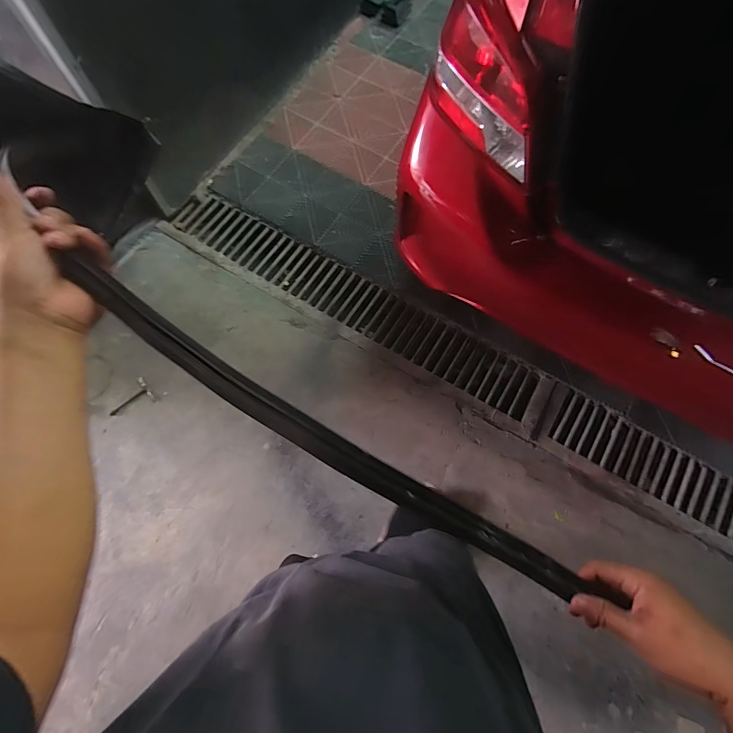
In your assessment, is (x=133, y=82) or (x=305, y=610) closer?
(x=305, y=610)

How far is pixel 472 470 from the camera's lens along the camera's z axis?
1.419m

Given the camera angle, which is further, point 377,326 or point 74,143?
point 377,326

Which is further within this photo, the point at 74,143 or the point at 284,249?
the point at 284,249

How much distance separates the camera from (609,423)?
151.5cm

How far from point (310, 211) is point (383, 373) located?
2.779 ft

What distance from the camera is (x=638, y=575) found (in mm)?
383

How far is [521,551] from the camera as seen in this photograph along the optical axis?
399 millimetres

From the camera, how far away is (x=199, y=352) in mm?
334

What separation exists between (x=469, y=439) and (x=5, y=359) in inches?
53.19

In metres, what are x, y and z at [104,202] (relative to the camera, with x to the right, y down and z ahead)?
(-0.905, -0.566, 1.331)

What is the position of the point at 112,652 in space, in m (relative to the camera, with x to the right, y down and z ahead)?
(-0.798, 0.898, 1.212)

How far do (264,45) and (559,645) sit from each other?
277.5 centimetres

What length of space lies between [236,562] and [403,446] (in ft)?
2.236

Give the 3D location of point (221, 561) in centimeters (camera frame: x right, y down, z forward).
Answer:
(-48.7, 65.3, 129.2)

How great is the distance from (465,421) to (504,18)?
3.748 feet

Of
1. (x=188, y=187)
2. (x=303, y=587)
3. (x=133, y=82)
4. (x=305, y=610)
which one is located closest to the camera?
(x=305, y=610)

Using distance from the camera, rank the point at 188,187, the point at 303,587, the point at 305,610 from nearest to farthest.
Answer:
the point at 305,610, the point at 303,587, the point at 188,187

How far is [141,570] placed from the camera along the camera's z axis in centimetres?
130.8

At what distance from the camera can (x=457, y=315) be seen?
5.281 ft

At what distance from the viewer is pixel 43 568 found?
0.265 metres

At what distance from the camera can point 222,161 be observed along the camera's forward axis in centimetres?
191.2

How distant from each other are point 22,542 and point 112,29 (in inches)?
64.05
